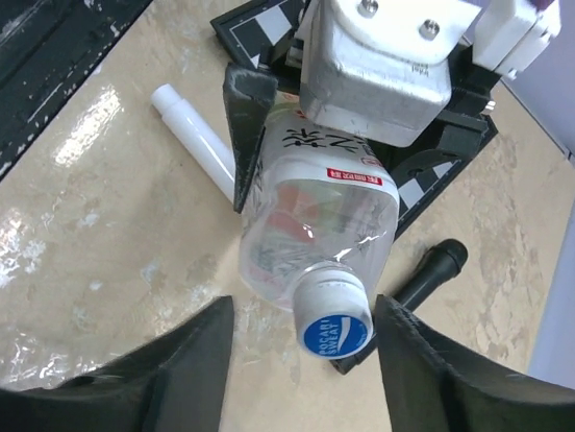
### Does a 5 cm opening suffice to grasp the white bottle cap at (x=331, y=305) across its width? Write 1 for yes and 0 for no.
1

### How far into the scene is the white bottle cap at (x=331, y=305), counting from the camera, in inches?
About 6 in.

